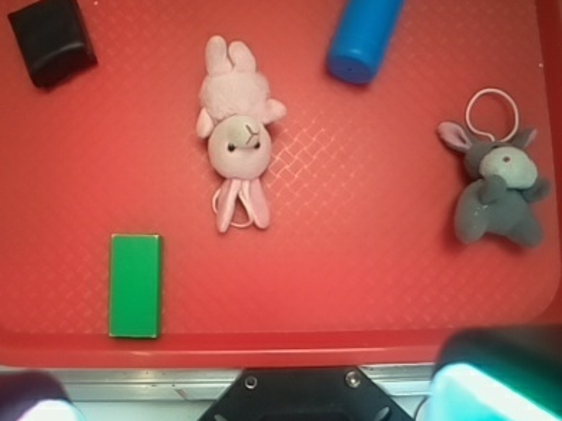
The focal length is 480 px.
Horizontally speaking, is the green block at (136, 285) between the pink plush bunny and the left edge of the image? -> yes
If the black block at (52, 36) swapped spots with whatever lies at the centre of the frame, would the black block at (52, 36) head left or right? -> right
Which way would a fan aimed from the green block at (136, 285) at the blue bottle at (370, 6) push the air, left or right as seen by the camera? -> right
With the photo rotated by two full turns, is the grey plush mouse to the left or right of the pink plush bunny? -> right
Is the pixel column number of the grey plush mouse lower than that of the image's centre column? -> no
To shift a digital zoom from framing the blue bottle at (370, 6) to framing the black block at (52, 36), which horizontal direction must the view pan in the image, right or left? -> left
